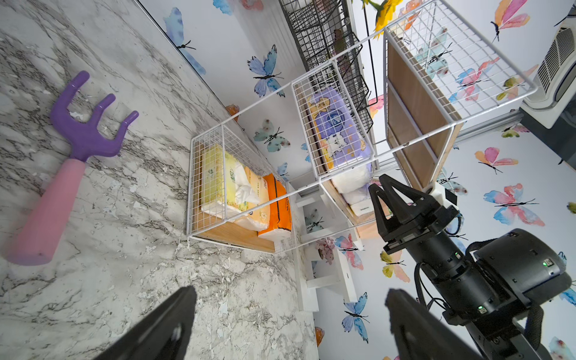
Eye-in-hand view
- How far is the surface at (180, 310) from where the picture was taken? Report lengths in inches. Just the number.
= 3.3
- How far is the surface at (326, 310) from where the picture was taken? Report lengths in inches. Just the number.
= 30.5
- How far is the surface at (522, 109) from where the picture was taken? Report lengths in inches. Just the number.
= 29.8
